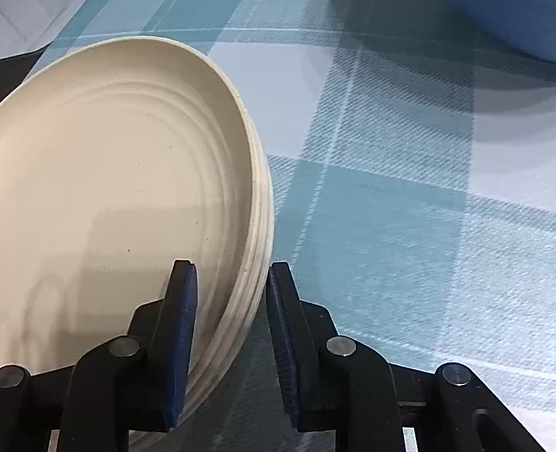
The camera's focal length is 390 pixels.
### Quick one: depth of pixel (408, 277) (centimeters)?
Measured from the camera, pixel (408, 277) is 13.5 centimetres away.

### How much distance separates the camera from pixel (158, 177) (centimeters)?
Pixel (158, 177) sits 15.6 centimetres from the camera.

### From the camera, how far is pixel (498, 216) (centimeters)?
The range from the camera to pixel (498, 216) is 13.4 centimetres.

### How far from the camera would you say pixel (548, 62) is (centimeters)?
The estimated depth of pixel (548, 62) from the camera is 15.2 centimetres.

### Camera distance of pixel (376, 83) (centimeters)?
The camera sees pixel (376, 83) at a depth of 17.2 centimetres.

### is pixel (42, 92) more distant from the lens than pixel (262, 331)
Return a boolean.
True

